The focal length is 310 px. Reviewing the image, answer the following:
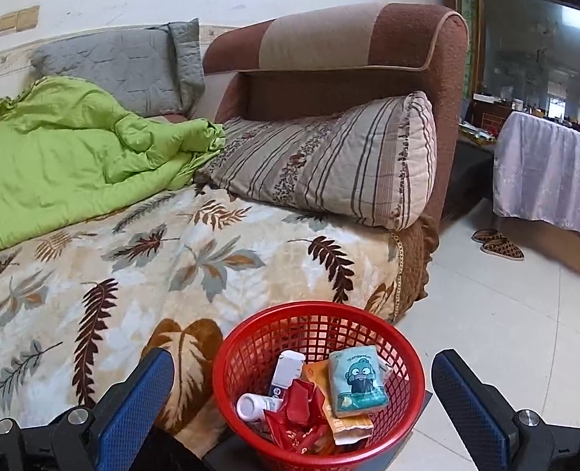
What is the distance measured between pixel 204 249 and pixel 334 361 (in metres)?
0.291

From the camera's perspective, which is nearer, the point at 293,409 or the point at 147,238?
the point at 293,409

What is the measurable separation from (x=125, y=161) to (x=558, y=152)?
1897 millimetres

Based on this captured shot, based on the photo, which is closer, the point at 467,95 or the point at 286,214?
the point at 286,214

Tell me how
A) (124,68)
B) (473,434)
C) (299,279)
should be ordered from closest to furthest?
1. (473,434)
2. (299,279)
3. (124,68)

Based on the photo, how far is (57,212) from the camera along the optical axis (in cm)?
58.9

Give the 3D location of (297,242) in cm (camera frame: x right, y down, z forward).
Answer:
(1.2, 1.2, 51.2)

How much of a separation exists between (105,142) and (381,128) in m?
0.739

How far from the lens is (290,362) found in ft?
1.176

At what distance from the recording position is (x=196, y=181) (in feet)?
2.733

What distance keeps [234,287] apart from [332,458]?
26.2 cm

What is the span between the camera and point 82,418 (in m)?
0.059

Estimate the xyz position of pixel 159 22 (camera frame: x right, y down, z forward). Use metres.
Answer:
(-0.534, -0.876, 0.956)

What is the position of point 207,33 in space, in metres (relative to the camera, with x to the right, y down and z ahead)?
(-0.368, -0.893, 1.116)

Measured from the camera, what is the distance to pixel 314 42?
28.74 inches

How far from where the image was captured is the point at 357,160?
574mm

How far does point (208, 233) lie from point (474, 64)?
3180mm

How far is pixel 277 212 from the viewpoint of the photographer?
647 millimetres

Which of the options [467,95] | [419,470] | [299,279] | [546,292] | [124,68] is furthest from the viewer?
[467,95]

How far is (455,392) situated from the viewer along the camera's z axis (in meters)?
0.081

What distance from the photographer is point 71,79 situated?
0.704 meters

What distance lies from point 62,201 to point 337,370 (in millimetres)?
730

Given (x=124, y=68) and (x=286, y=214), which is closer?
(x=286, y=214)
